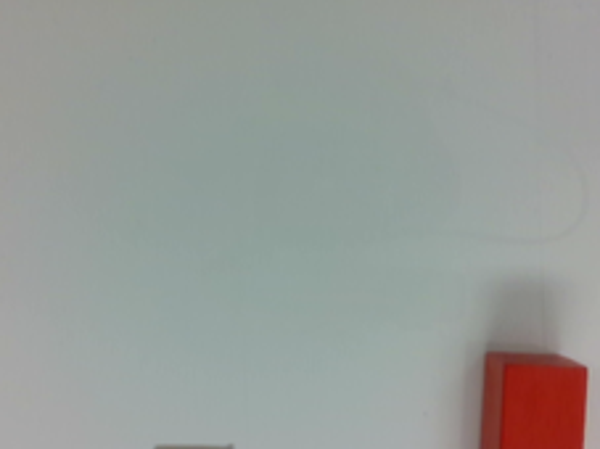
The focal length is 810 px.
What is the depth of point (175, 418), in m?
0.305
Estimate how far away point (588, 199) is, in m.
0.305
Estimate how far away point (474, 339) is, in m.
0.305
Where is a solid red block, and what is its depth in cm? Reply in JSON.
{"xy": [535, 392], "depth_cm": 27.8}
